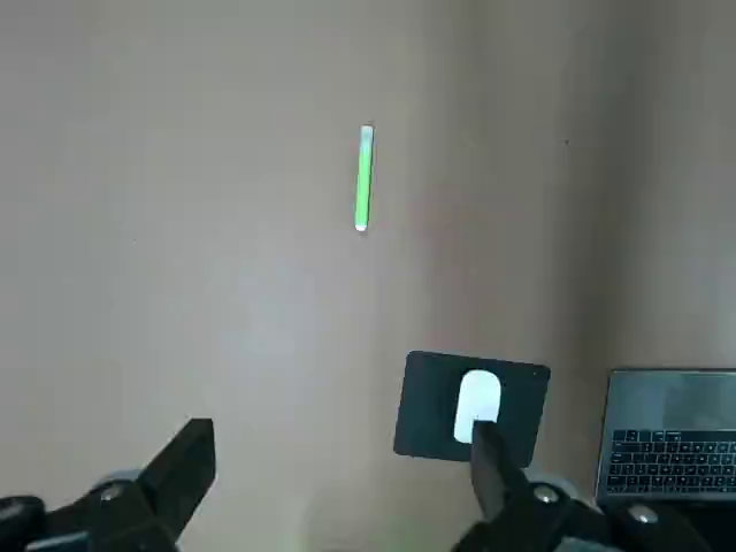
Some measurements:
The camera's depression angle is 80°.
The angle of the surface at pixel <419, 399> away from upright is 90°.
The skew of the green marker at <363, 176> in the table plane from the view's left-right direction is 86°.
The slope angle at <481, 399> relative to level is 0°.
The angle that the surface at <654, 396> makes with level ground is 0°.
